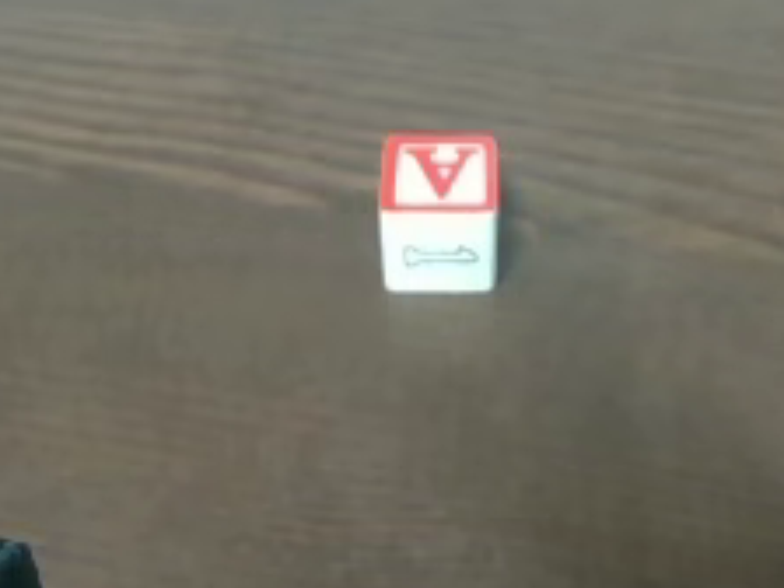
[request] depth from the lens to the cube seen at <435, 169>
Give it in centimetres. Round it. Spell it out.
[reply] Thirty centimetres
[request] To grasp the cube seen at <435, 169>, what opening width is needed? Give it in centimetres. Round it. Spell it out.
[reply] Three centimetres
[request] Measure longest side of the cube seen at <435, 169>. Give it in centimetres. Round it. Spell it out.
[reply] Four centimetres
